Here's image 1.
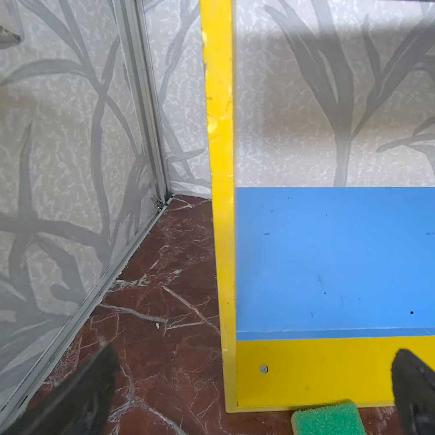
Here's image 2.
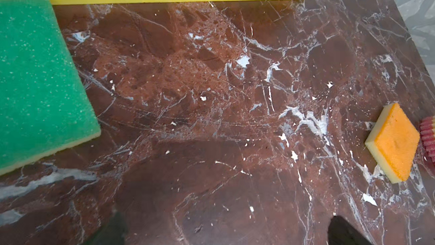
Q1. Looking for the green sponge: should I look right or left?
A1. left

